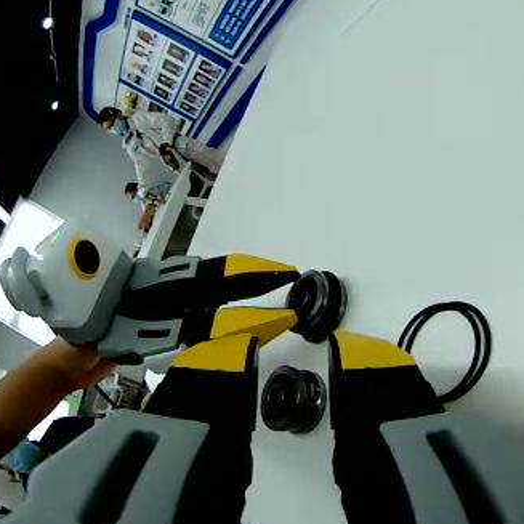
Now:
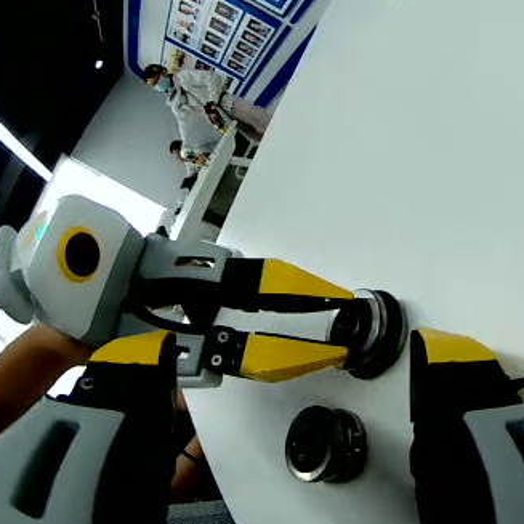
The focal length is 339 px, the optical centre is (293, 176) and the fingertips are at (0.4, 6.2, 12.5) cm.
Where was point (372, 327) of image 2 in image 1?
[317, 299]
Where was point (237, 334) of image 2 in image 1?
[208, 312]
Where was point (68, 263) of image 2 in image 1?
[76, 262]
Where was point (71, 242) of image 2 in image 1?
[78, 247]
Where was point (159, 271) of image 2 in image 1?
[146, 281]
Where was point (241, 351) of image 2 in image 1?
[210, 323]
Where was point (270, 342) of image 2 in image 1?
[234, 312]
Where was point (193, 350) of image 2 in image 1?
[173, 330]
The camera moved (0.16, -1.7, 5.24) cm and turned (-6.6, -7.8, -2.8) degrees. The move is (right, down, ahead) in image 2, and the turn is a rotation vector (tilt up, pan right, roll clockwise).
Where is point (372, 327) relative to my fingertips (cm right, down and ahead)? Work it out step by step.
Same point in image 1: (317, 299)
Lens distortion: too large to triangulate
Estimated depth ≈ 13.5 cm
Right of the camera ≈ 3.5 cm
Down from the camera ≈ 6.6 cm
Offset = (right, down, depth) − fingertips = (3.5, 6.6, 13.5) − (0.4, 6.2, 12.5) = (3.1, 0.4, 1.0) cm
Between the fingers? maybe
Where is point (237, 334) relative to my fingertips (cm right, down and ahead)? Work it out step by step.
Same point in image 1: (208, 312)
Lens distortion: noticeable, but triangulation still works here
With the camera's turn undone = (208, 312) rotated by (6.6, 7.8, 2.8) degrees = (253, 263)
Parallax in y = 263 − 334 = -71 px
Pixels from centre = 263 − 176 = 87 px
Depth = (focal length × move down − pixels from centre × move ahead) ÷ parallax = (339 × (-1.7) − 87 × 5.24) ÷ (-71) = (-576.3 − 455.88) ÷ (-71) = -1032.18 ÷ (-71) = 14.5 cm
Right of the camera ≈ -2.6 cm
Down from the camera ≈ 7.4 cm
Offset = (right, down, depth) − fingertips = (-2.6, 7.4, 14.5) − (0.4, 6.2, 12.5) = (-3.0, 1.2, 2.0) cm
Between the fingers? no
